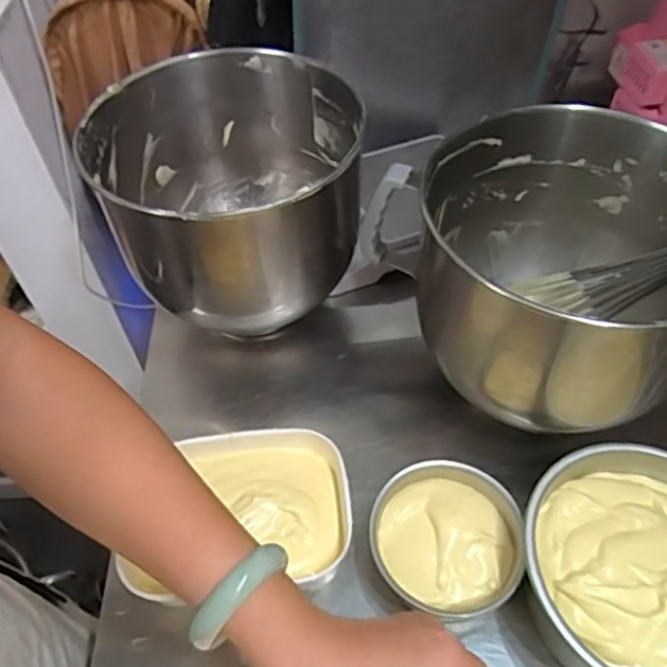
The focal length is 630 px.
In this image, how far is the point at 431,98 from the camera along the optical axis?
0.721 m

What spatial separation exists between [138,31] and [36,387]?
52.7 cm

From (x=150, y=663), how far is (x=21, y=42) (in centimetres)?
60.0

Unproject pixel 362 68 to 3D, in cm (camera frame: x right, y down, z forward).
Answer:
(3.2, -29.5, 67.9)

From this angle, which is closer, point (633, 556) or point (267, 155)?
point (633, 556)

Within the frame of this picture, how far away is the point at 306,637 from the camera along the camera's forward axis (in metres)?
0.320

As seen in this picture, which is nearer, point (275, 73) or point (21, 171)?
point (275, 73)

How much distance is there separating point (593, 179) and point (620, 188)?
0.92 inches

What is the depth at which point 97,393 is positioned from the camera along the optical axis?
0.331 metres

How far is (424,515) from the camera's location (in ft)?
1.587

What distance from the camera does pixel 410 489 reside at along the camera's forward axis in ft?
1.620

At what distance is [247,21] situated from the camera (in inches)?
25.03

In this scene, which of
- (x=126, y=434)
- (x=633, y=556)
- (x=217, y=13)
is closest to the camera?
(x=126, y=434)

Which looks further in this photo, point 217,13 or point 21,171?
point 21,171

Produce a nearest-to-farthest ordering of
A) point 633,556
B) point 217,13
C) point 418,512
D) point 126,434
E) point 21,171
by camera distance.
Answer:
point 126,434
point 633,556
point 418,512
point 217,13
point 21,171

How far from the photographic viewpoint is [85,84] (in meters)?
0.710

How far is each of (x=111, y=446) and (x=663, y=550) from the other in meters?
0.361

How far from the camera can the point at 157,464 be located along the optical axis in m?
0.334

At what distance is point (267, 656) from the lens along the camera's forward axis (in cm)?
31.7

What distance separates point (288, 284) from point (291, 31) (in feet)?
0.981

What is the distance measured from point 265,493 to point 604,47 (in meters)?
0.679

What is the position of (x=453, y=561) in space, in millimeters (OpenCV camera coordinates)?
(86, 163, 463)

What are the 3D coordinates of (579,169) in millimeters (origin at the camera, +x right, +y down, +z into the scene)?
(211, -142, 529)
